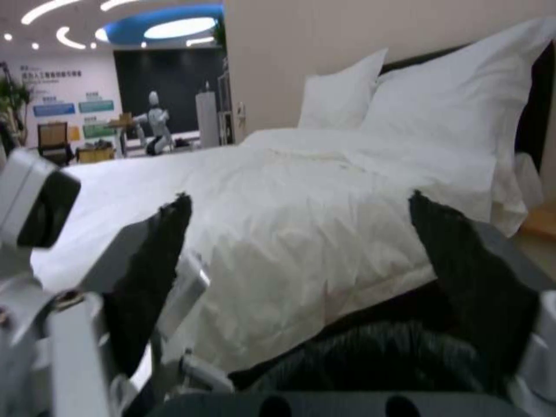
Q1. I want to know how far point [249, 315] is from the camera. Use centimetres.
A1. 52.2 cm.

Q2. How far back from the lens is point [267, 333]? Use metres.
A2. 0.540 m.

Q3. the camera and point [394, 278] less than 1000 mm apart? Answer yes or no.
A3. Yes.

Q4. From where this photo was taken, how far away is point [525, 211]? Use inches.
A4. 27.9 in.

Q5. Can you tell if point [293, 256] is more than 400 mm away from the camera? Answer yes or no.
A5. Yes.

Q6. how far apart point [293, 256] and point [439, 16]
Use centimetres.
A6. 123.7 cm.

